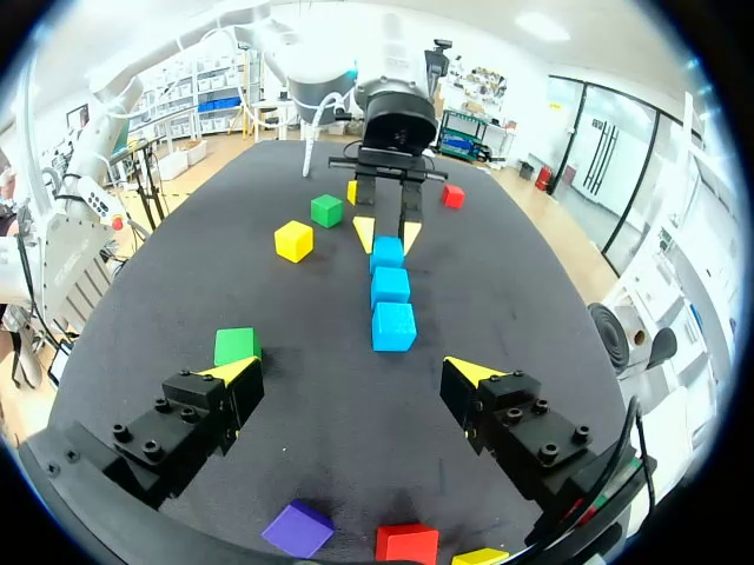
Compute the norm of the vector from the blue cube at column 394, row 326 to the yellow cube at column 295, row 238.
a: 13.5 cm b: 27.6 cm

a

Of the green cube at column 325, row 206 and the yellow cube at column 295, row 238, which lies nearer to the camera?
a: the green cube b: the yellow cube

b

How far into the scene is the blue cube at column 394, row 326, counting from the camera?
a: 26.1 cm b: 18.6 cm

b

